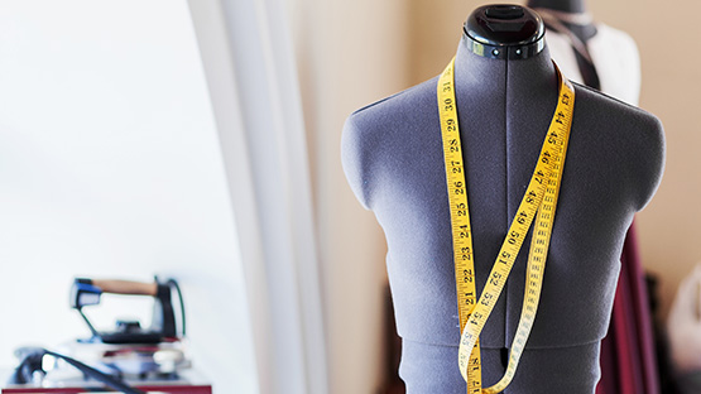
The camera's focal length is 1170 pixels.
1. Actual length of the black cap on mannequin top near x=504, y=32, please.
0.11 meters
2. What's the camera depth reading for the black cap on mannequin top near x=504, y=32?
1.59 meters
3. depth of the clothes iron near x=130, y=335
2.12 meters
